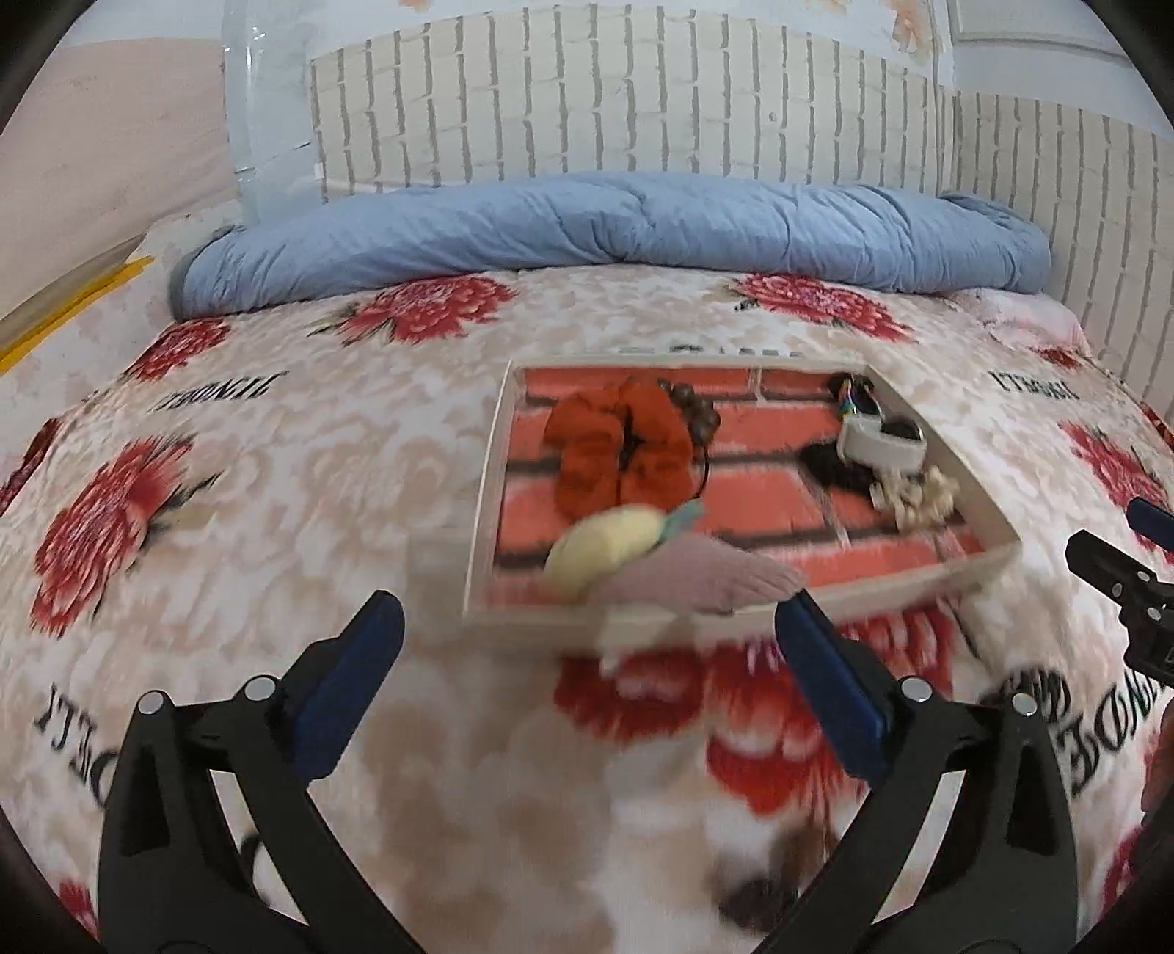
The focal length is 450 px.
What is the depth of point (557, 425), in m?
0.25
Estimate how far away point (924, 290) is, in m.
0.66
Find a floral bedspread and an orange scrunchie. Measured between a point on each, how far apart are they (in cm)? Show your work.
Floral bedspread: pixel (202, 521), depth ~ 24.9 cm
Orange scrunchie: pixel (585, 425), depth ~ 24.5 cm
Gap across the image ~ 29.7 cm
Depth gap = 24.9 - 24.5 = 0.4 cm
Total distance = sqrt(gap across the image**2 + depth gap**2) = sqrt(29.7**2 + 0.4**2) = 29.7 cm
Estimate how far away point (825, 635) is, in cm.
8.5
